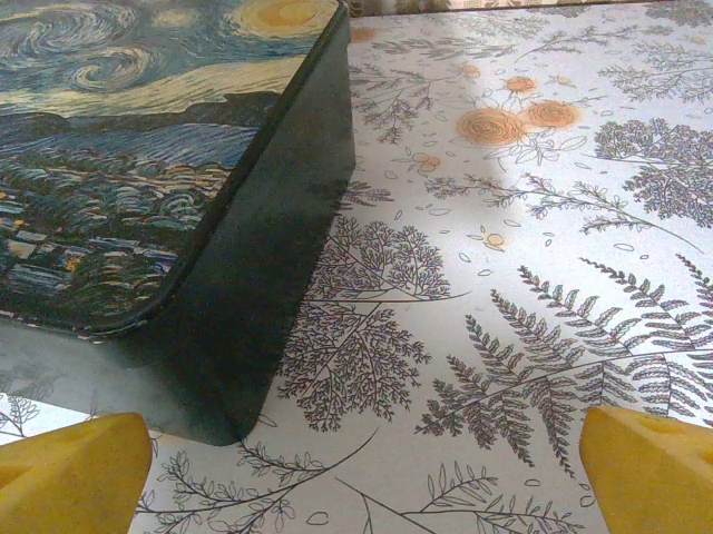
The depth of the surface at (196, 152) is 12.6 cm.
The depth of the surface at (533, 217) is 21.9 cm.
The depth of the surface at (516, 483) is 14.4 cm.
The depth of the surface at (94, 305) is 9.3 cm.
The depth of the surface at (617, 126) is 26.1 cm.
